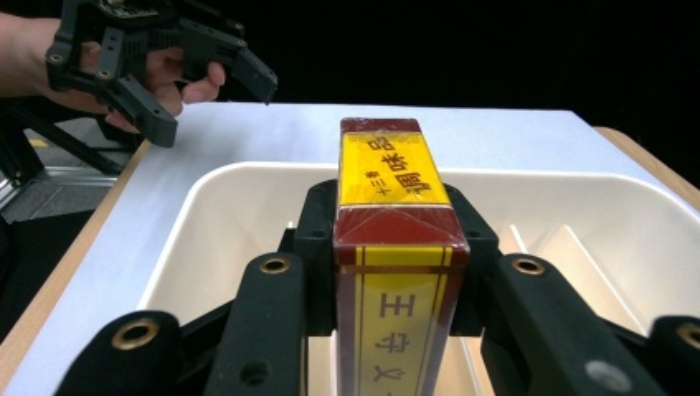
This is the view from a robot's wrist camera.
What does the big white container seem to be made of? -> It seems to be made of smooth, hard plastic.
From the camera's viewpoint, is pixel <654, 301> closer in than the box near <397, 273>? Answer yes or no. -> no
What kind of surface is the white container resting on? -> A white-topped table
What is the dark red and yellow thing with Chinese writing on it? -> It is a packaged box of Chinese thirteen-spice seasoning.
